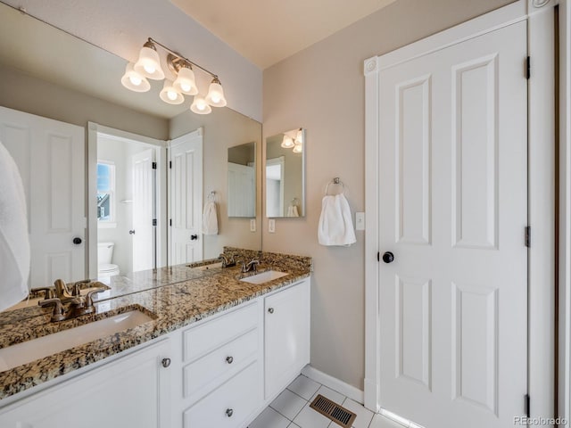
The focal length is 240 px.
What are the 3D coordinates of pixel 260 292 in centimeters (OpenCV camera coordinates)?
(-14, 43, 129)

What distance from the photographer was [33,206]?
3.17 feet

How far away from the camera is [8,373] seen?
0.60m

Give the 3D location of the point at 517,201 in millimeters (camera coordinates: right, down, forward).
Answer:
(1076, -56, 1091)

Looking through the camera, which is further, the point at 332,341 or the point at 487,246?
the point at 332,341

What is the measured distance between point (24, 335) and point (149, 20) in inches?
61.5

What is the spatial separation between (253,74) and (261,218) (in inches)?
47.7

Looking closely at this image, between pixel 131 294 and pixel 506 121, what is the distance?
1992 millimetres

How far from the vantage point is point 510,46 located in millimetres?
1100

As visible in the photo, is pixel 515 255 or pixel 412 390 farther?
pixel 412 390

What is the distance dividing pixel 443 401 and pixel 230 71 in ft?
8.16

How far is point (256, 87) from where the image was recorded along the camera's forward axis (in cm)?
201

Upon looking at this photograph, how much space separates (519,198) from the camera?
1.09 meters

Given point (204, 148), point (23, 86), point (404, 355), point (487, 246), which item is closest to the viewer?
point (23, 86)

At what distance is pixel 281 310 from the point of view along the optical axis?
149cm

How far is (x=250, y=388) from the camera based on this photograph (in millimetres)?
1254

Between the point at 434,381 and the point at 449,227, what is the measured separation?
0.84 metres

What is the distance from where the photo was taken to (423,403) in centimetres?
132

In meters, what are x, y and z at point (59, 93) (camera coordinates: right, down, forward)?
(-0.99, -0.53, 1.03)

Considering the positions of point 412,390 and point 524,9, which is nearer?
point 524,9

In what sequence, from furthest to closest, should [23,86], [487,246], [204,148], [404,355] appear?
[204,148]
[404,355]
[487,246]
[23,86]

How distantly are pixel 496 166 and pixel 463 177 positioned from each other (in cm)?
13

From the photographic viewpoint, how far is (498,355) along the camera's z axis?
1.14 meters
